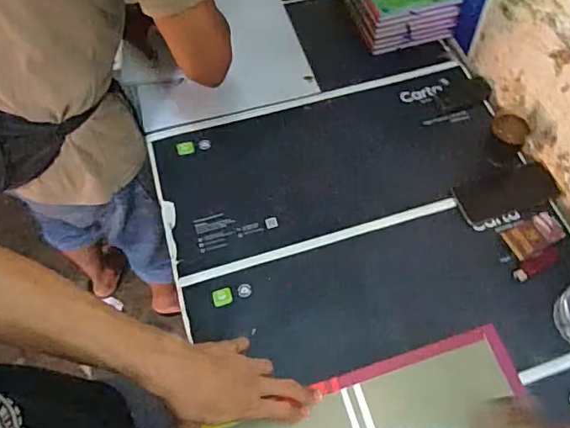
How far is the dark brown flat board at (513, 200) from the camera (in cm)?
86.5
